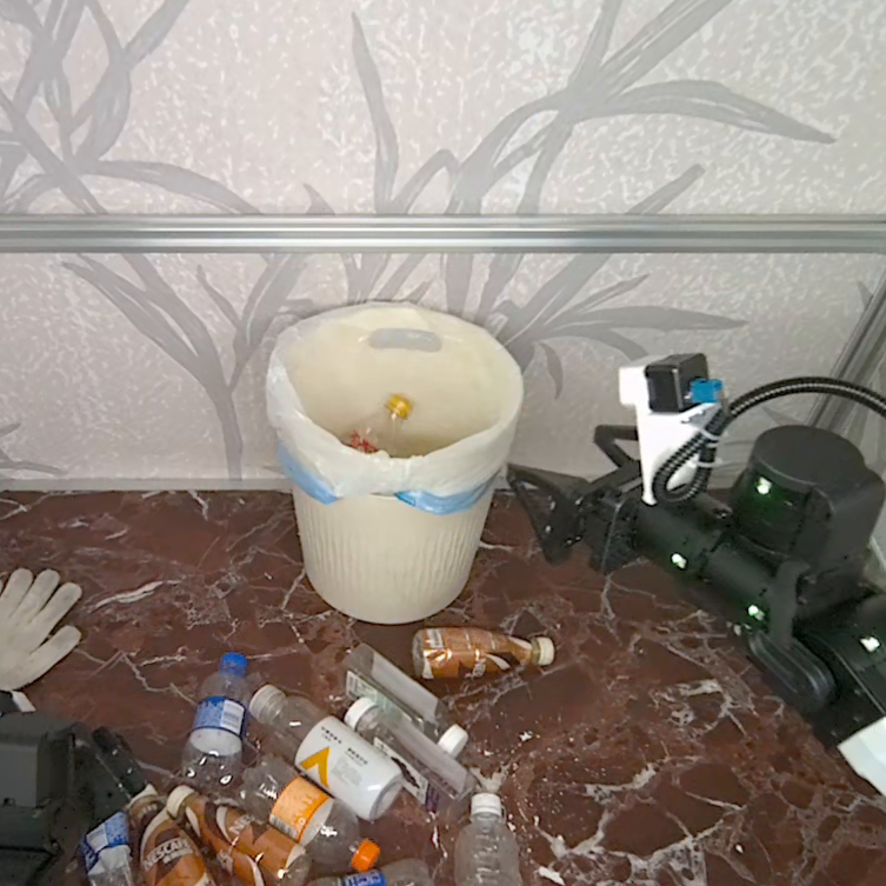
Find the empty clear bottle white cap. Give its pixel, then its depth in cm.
(487, 846), 89.2 cm
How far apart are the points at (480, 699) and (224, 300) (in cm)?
57.3
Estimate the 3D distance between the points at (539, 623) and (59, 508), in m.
0.679
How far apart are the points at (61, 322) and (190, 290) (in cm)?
17.0
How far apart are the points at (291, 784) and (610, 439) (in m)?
0.470
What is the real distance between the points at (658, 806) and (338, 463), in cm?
50.7
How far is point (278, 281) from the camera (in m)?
1.043
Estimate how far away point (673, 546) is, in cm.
56.6
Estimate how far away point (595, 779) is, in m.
0.957
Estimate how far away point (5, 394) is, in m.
1.162
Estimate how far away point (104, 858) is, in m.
0.848
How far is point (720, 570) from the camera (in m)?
0.547
